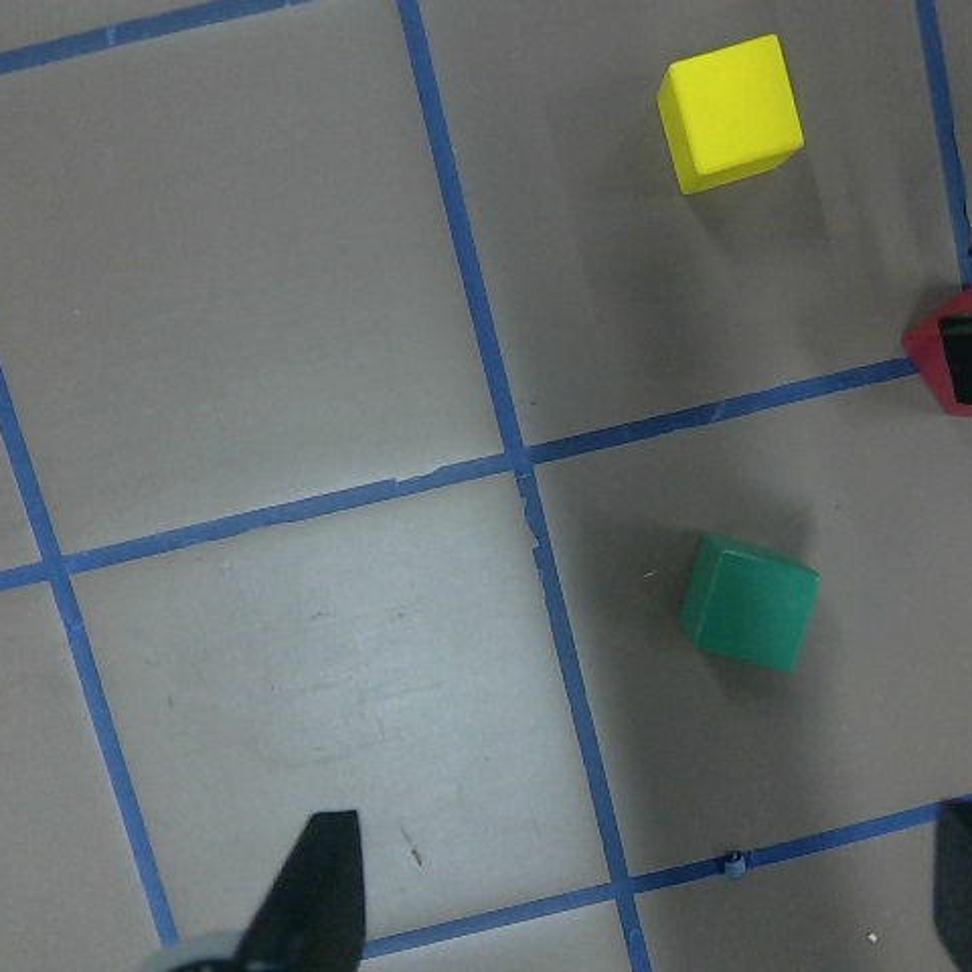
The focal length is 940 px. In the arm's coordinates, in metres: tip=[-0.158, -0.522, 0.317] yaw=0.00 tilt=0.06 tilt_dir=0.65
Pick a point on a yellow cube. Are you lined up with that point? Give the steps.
Yellow cube: pixel (727, 102)
Going straight down, the gripper lands at: (569, 552)
Gap right in the image ≈ 0.071 m
Gap up in the image ≈ 0.205 m
Image right, in the arm's axes = (cos(yaw), sin(yaw)) = (cos(0.00), sin(0.00)) = (1.000, 0.000)
Image up, in the arm's axes = (-sin(yaw), cos(yaw)) = (0.000, 1.000)
Move = gap right * image right + gap up * image up = 0.071 * (1.000, 0.000) + 0.205 * (0.000, 1.000) = (0.071, 0.205) m
Target = tip + move = (-0.158, -0.522) + (0.071, 0.205) = (-0.087, -0.317) m
Distance to move = sqrt(0.071^2 + 0.205^2) = 0.217 m
Lined up (within 0.02 m)? 0.217 >= 0.02, so no
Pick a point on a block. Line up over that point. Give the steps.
Block: pixel (750, 602)
Going straight down, the gripper lands at: (569, 552)
Gap right in the image ≈ 0.082 m
Gap up in the image ≈ -0.019 m
Image right, in the arm's axes = (cos(yaw), sin(yaw)) = (cos(0.00), sin(0.00)) = (1.000, 0.000)
Image up, in the arm's axes = (-sin(yaw), cos(yaw)) = (0.000, 1.000)
Move = gap right * image right + gap up * image up = 0.082 * (1.000, 0.000) + (-0.019) * (0.000, 1.000) = (0.082, -0.019) m
Target = tip + move = (-0.158, -0.522) + (0.082, -0.019) = (-0.076, -0.541) m
Distance to move = sqrt(0.082^2 + (-0.019)^2) = 0.084 m
Lined up already (within 0.02 m)? 0.084 >= 0.02, so no
